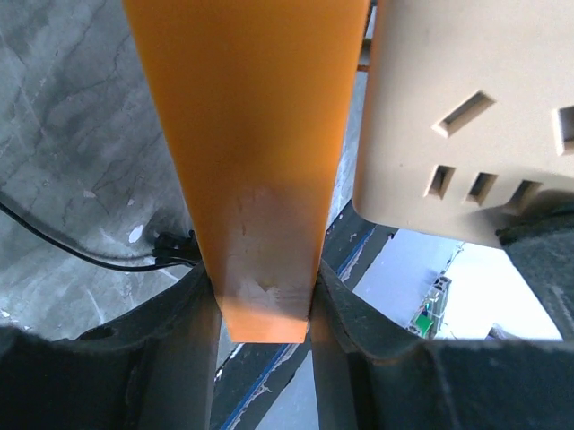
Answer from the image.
closer to camera (the surface at <81, 188> vs the surface at <395, 336>): surface at <395, 336>
more remote of the surface at <23, 133> and the surface at <380, 81>: surface at <23, 133>
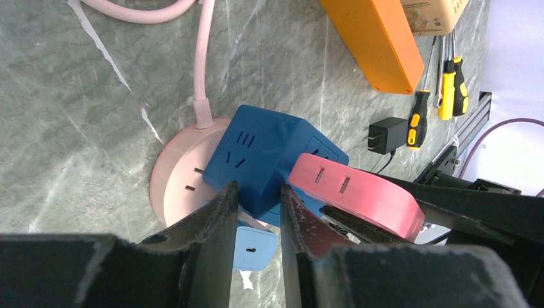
closer to camera (the surface at <335, 117> vs the surface at <483, 36>): surface at <335, 117>
more remote of the surface at <354, 86> and the surface at <311, 65>: surface at <354, 86>
